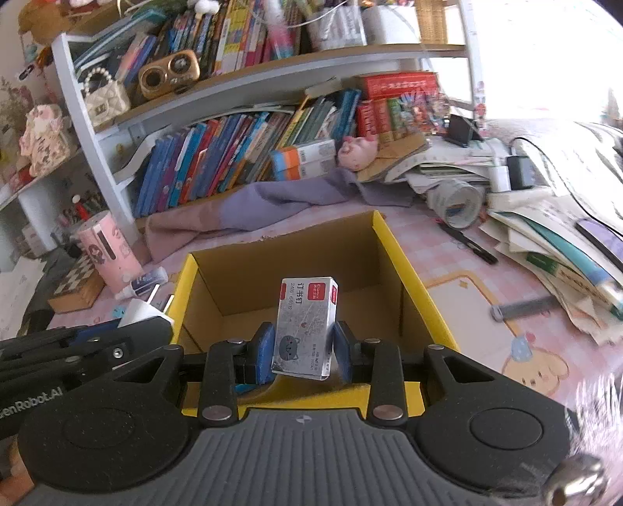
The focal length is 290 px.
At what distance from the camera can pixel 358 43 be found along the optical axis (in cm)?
46.5

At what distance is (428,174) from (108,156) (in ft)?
2.491

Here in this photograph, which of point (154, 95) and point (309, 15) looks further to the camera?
point (154, 95)

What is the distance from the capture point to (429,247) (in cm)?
44.0

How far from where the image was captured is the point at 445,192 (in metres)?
0.431

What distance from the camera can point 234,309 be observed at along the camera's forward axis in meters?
0.404

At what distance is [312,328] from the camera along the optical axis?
13.9 cm

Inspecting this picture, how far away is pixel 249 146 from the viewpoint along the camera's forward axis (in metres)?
0.661

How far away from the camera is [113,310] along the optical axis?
47.8cm

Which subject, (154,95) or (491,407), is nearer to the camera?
(491,407)

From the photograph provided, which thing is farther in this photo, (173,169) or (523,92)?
(523,92)

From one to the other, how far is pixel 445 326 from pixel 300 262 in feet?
0.695

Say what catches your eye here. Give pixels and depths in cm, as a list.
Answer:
- shelf [273,89]: 72.0 cm
- staple packet [306,326]: 14.1 cm
- box [407,272]: 24.9 cm

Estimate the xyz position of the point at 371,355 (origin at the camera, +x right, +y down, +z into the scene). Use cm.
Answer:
(2.5, 3.4, 9.7)

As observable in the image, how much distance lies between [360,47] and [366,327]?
1.774ft

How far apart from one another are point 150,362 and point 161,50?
2.325ft

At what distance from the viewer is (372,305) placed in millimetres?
371

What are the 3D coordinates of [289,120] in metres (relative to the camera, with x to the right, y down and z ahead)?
(-0.029, -0.331, 0.637)
